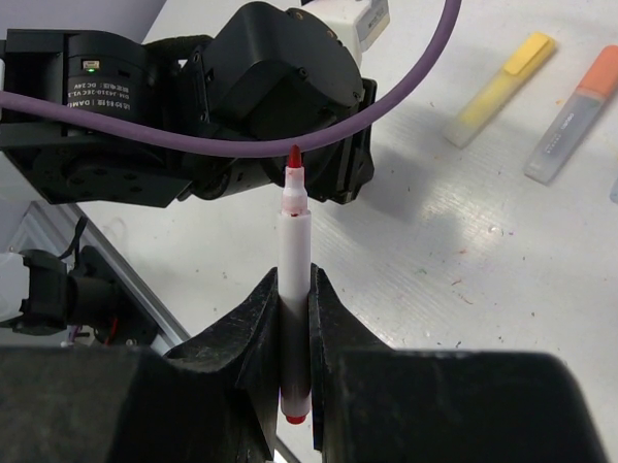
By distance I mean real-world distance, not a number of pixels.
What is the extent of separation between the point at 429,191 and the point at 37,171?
30.8cm

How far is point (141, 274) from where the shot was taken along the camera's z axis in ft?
1.792

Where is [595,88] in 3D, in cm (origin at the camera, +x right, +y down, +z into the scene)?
(22.8, -11.4, 31.7)

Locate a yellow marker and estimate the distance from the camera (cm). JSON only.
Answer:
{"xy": [499, 91], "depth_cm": 35.7}

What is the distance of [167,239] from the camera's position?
0.535 metres

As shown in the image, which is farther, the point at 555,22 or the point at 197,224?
the point at 197,224

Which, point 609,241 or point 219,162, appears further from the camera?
point 609,241

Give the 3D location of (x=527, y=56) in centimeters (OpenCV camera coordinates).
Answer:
(19.1, -15.3, 34.8)

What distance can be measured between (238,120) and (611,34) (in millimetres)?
334

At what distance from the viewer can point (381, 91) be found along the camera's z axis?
0.425 m

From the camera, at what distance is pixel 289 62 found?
177mm

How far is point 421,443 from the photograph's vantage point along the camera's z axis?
2.9 cm

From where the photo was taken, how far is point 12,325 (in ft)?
1.387

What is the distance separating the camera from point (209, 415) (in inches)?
1.91

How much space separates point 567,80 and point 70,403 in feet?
1.369

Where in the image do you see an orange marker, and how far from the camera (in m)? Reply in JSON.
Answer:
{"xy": [579, 112], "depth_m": 0.320}

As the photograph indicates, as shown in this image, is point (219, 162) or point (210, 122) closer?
point (210, 122)

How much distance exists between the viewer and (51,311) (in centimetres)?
43.9

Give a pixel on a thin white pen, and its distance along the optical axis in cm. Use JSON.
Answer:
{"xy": [294, 291], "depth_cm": 11.4}

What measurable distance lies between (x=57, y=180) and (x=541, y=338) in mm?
344
